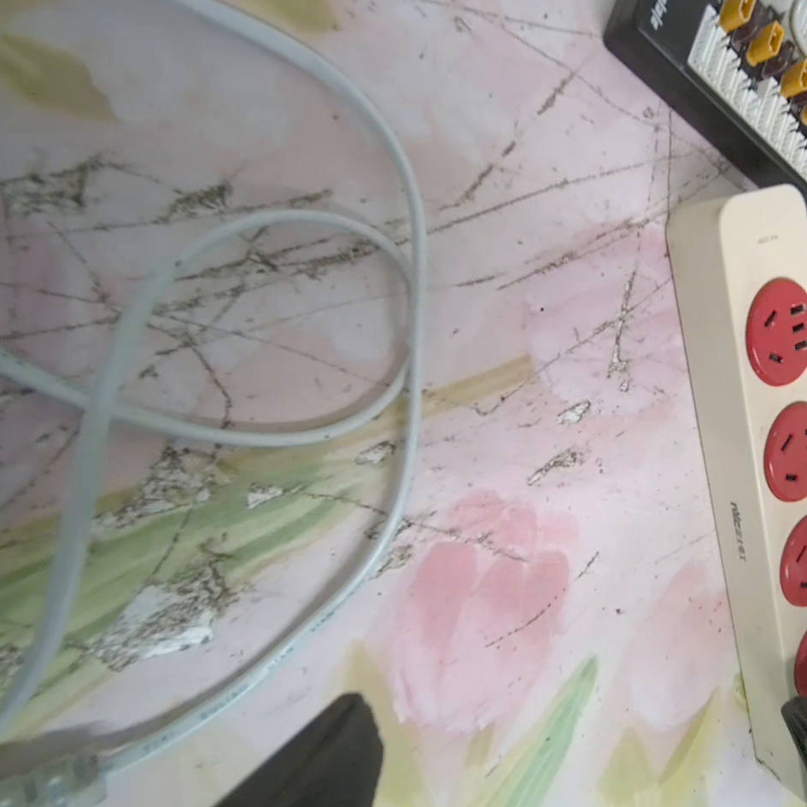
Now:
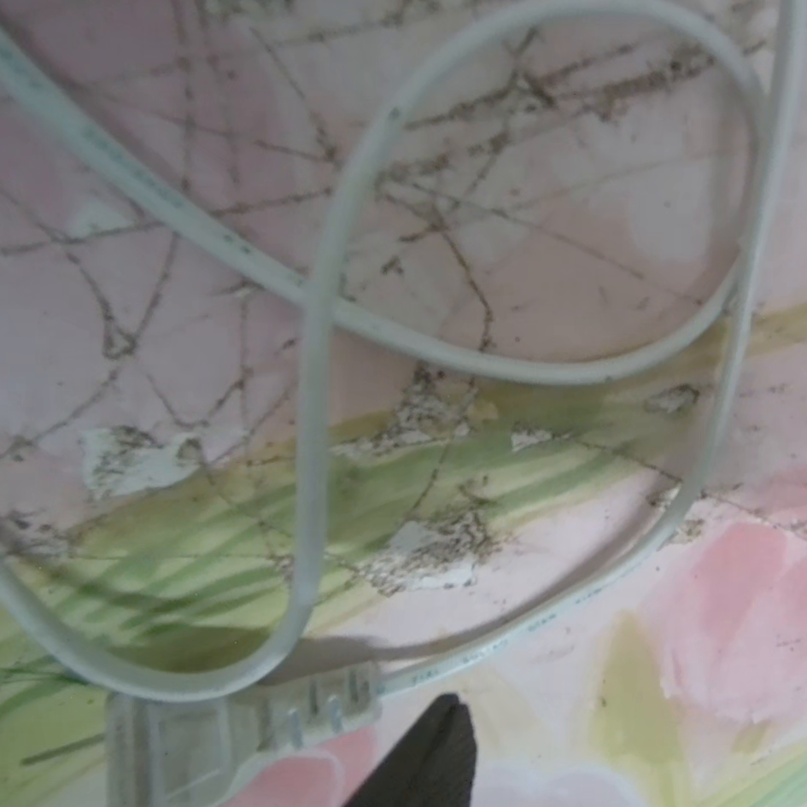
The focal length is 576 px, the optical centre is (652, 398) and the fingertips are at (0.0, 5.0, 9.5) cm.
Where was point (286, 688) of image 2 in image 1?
out of view
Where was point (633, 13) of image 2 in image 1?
[327, 222]
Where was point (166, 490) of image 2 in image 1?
out of view
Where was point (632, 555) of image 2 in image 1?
[356, 585]
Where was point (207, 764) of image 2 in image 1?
out of view
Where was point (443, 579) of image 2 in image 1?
[180, 640]
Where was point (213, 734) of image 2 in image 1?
out of view
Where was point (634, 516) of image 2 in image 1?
[355, 549]
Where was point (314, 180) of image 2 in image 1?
[87, 315]
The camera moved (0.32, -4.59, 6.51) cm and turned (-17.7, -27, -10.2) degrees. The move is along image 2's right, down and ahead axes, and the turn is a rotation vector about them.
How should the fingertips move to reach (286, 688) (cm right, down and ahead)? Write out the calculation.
Match in image 1: out of view, so can't triangulate
Estimated depth ≈ 11.6 cm
Right of the camera ≈ -7.4 cm
Down from the camera ≈ 5.5 cm
From the fingertips = (right, down, depth) − fingertips = (-7.4, 5.5, 11.6) − (0.0, 5.0, 9.5) = (-7.4, 0.5, 2.1) cm
Is that point where the fingertips would close? no
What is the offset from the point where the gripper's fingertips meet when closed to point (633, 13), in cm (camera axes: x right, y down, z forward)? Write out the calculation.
Match in image 1: (327, 222)
Lens distortion: small, but non-square pixels can throw off triangulation
Estimated depth ≈ 8.2 cm
Right of the camera ≈ -0.3 cm
Down from the camera ≈ -5.1 cm
From the fingertips = (right, down, depth) − fingertips = (-0.3, -5.1, 8.2) − (0.0, 5.0, 9.5) = (-0.3, -10.1, -1.3) cm
Is that point where the fingertips would close? no
